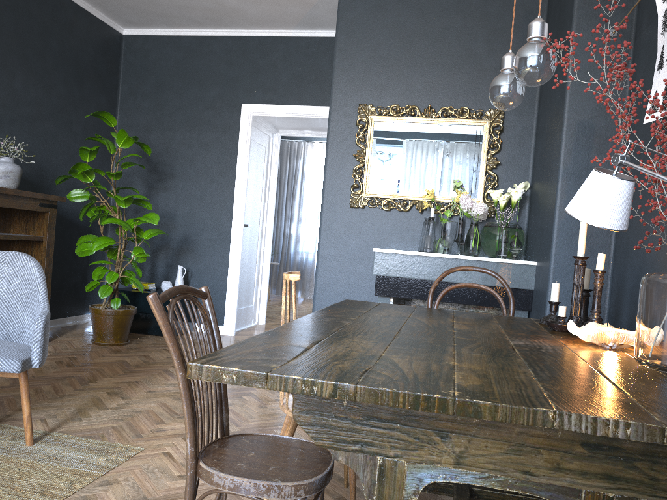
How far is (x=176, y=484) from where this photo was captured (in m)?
2.21

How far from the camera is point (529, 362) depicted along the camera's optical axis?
1.35 meters

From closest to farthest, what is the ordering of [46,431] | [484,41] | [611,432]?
1. [611,432]
2. [46,431]
3. [484,41]

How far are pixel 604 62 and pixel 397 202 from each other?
2872mm

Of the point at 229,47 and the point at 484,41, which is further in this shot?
the point at 229,47

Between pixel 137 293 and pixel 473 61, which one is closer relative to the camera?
pixel 473 61

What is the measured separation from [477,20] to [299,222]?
646cm

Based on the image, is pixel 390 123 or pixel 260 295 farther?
pixel 260 295

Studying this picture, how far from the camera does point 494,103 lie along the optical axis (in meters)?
1.79

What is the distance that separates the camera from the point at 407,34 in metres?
4.22

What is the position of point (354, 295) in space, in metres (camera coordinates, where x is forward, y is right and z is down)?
(4.31, 0.16, 0.27)

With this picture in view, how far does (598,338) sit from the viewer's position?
5.41ft

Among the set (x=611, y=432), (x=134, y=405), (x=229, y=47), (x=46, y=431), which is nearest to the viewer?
(x=611, y=432)

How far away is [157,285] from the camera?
5.87 m

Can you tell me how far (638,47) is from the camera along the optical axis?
9.23ft

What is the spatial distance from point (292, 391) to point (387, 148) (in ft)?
11.2

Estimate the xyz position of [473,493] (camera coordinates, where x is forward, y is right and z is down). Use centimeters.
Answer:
(229, 55, 93)

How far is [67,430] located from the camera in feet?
8.83

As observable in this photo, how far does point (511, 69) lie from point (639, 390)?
106 centimetres

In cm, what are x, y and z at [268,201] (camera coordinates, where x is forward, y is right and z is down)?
(655, -74, -65)

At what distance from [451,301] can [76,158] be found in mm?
3804

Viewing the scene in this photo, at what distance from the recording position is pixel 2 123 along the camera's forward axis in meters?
4.49

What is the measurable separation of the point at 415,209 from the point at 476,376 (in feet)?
10.3
